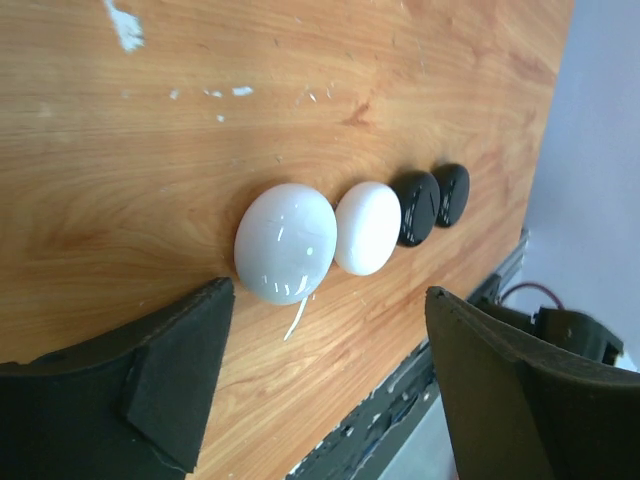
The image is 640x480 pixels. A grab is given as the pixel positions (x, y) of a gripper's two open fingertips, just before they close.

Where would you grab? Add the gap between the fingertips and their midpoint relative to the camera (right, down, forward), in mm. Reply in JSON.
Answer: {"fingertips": [[246, 321], [304, 158]], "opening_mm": 71, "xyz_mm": [-21, -2, 160]}

